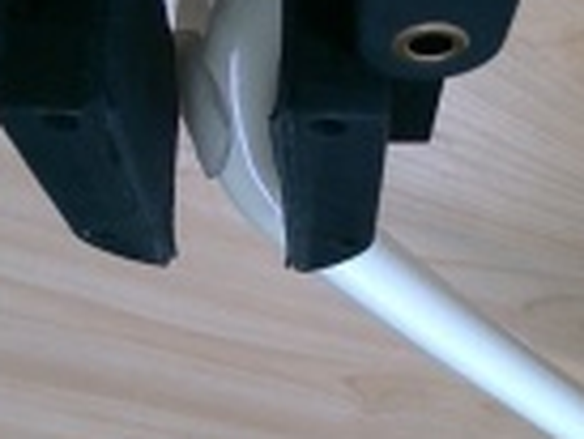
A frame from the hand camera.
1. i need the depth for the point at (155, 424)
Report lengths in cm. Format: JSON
{"result_cm": 37.6}
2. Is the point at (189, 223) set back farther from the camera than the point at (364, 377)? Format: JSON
{"result": false}
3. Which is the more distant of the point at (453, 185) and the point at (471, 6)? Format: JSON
{"result": "point at (453, 185)"}
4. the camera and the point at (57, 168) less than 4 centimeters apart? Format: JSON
{"result": false}
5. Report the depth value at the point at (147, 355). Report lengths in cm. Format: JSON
{"result_cm": 34.9}
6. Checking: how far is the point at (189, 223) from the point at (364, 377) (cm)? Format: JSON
{"result_cm": 11.1}
